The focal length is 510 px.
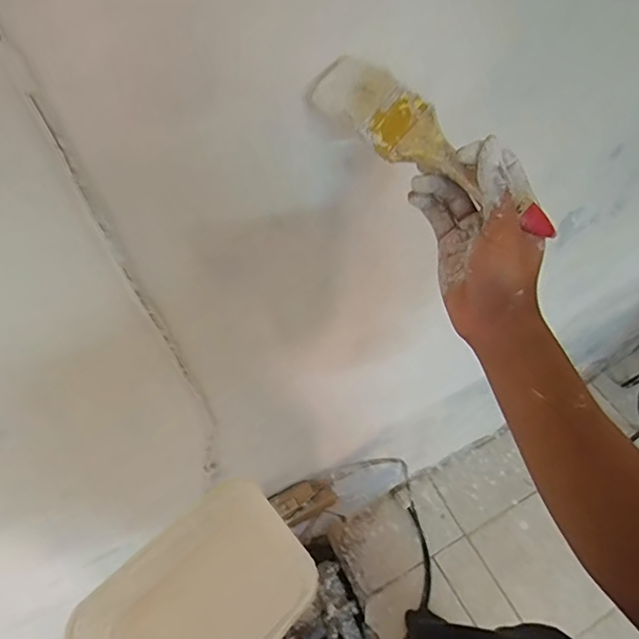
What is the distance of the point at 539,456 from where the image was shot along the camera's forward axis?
354mm

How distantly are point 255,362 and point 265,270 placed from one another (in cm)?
15.2

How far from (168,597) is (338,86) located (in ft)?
1.338

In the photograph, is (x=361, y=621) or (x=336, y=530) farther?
(x=336, y=530)

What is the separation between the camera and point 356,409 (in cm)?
90.3

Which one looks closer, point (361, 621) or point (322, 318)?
point (322, 318)

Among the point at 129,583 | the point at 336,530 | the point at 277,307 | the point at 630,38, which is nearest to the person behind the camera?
the point at 129,583

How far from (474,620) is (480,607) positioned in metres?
0.033

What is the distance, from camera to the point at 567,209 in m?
1.012

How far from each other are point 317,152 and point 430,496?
1087 millimetres

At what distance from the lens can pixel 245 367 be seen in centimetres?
58.0

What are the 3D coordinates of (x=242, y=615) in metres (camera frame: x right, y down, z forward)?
(-0.063, 0.244, 0.418)

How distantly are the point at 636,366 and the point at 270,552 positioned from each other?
55.85 inches

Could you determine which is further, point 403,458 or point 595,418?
point 403,458

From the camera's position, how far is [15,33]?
0.257 m

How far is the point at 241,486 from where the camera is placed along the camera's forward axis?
1.450ft

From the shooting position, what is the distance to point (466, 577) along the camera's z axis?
1.178m

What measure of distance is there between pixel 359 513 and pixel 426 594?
0.757 feet

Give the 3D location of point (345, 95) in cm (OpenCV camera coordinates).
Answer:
(1.7, -14.8, 33.6)

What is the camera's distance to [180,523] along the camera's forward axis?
0.429 m

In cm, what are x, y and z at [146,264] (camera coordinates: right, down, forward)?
(-14.0, -4.4, 41.0)

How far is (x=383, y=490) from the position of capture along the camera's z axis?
4.170ft

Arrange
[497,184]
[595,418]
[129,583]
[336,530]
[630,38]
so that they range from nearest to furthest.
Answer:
[497,184] → [595,418] → [129,583] → [630,38] → [336,530]
